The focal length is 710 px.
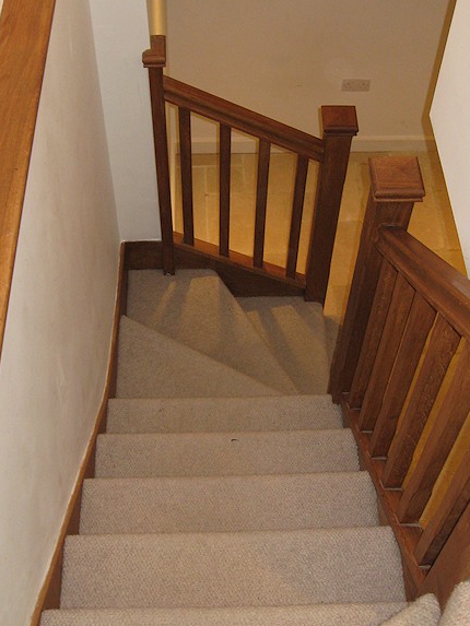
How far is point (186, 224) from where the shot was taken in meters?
3.21

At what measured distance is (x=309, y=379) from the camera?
323 cm

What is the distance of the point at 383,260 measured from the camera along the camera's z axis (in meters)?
1.86

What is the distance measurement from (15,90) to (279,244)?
2981 millimetres

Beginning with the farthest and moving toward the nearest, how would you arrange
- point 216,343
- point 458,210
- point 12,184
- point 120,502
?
point 216,343 → point 120,502 → point 458,210 → point 12,184

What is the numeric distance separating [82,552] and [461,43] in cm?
150

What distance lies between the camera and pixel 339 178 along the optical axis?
113 inches

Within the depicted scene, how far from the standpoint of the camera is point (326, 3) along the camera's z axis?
4.04 metres

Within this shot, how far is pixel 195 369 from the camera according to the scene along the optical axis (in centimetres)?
284

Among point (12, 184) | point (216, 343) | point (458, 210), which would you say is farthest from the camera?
point (216, 343)

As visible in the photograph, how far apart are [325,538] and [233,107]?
165cm

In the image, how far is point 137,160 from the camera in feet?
9.89

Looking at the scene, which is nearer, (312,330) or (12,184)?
(12,184)

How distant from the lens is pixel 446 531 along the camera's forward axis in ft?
4.87

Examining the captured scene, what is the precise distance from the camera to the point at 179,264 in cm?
336

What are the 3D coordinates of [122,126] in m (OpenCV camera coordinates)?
(-0.46, -0.76, 2.87)

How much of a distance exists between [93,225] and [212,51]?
2.23m

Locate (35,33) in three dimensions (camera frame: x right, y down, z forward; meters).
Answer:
(-0.42, -0.58, 1.46)

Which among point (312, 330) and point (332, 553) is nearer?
point (332, 553)

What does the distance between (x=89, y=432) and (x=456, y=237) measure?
113 inches

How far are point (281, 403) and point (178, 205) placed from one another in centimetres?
208

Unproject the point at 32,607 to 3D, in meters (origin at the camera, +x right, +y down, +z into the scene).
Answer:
(-0.42, 0.61, 1.50)

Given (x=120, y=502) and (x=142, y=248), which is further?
(x=142, y=248)
